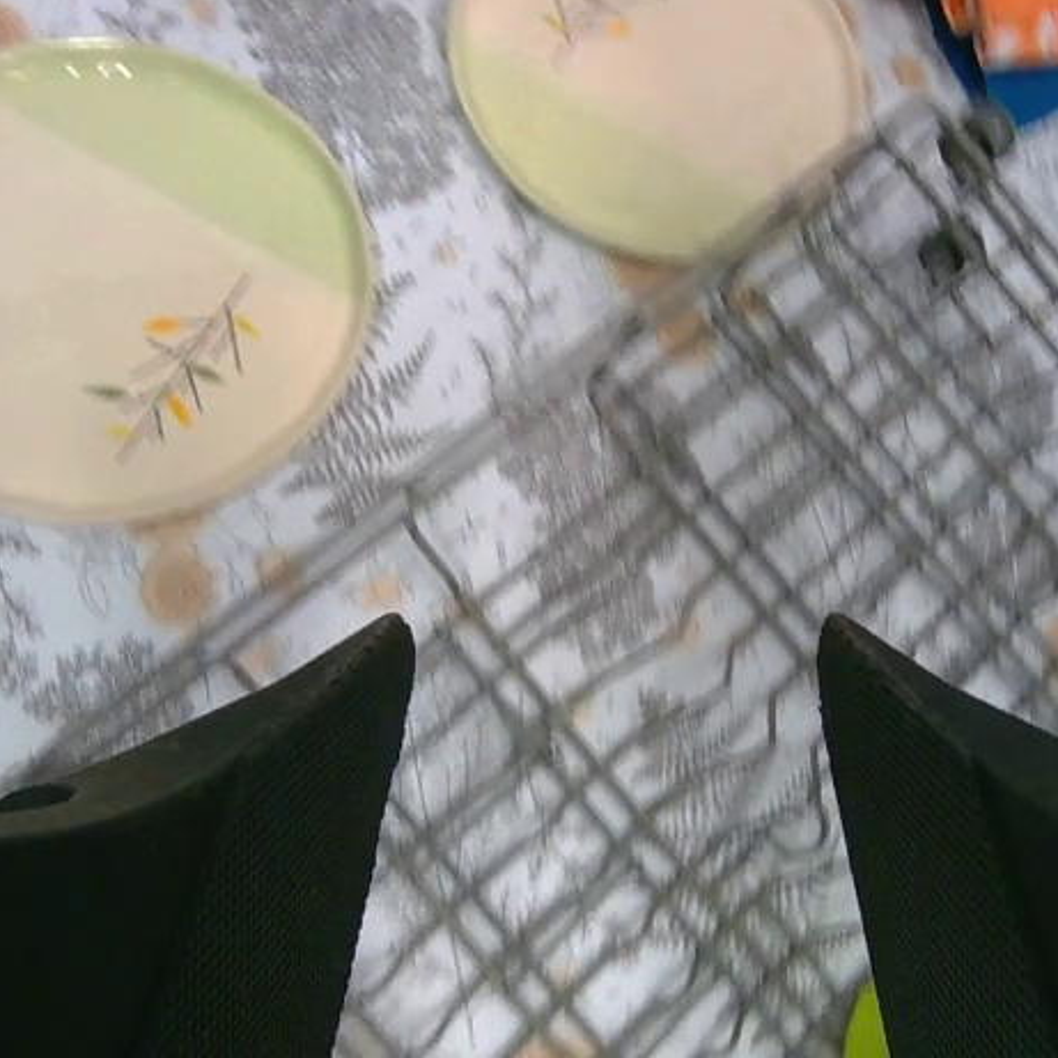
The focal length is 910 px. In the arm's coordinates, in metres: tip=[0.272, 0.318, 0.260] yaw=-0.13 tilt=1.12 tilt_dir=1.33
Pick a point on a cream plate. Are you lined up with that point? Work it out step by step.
Cream plate: at (127, 253)
Spot straight below the gripper: (489, 692)
Offset right in the picture ≈ -0.159 m
Offset up in the picture ≈ 0.177 m
Picture right, in the arm's axes = (cos(yaw), sin(yaw)) = (cos(-0.13), sin(-0.13)) = (0.992, -0.130)
Picture up, in the arm's axes = (-sin(yaw), cos(yaw)) = (0.130, 0.992)
Move = offset right * picture right + offset up * picture up = -0.159 * (0.992, -0.130) + 0.177 * (0.130, 0.992) = (-0.135, 0.196) m
Target = tip + move = (0.272, 0.318) + (-0.135, 0.196) = (0.137, 0.514) m
Distance to move = sqrt((-0.135)^2 + 0.196^2) = 0.238 m
Lined up (within 0.02 m)? 0.238 >= 0.02, so no
